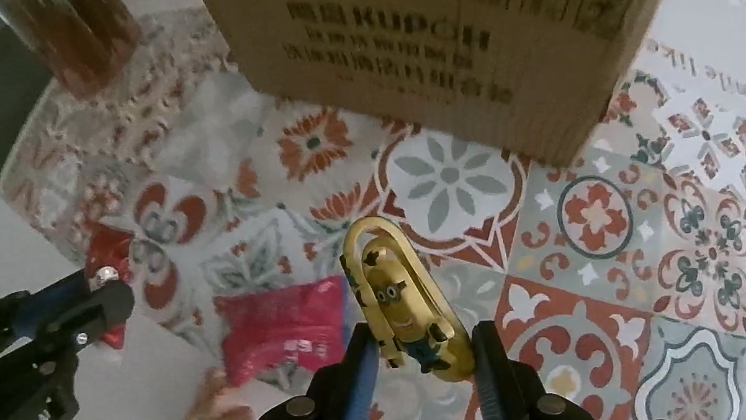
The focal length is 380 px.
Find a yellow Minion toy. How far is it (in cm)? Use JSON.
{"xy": [401, 296], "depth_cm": 10.6}
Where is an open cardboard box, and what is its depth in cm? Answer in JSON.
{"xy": [435, 12], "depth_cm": 13.9}
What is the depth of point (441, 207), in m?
0.218
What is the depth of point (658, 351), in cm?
18.2
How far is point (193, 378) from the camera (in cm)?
19.0
